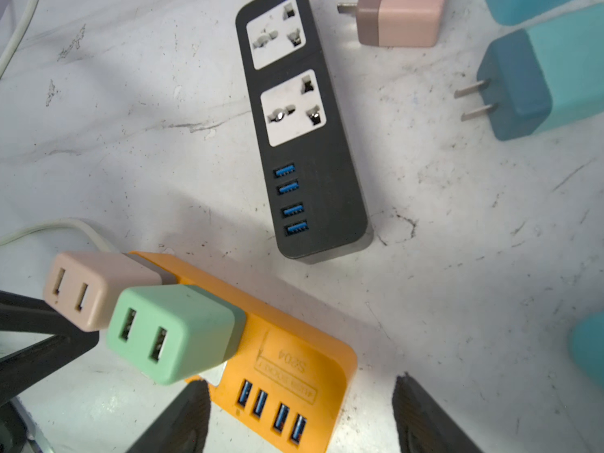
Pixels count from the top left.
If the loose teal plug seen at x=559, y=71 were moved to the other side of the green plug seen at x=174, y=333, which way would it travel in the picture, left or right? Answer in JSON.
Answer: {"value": "left"}
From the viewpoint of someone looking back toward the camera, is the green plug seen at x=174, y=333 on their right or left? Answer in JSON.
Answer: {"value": "right"}
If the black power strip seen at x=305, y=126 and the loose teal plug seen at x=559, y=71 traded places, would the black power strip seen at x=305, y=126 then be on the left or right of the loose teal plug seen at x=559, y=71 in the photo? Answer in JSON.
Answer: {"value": "right"}
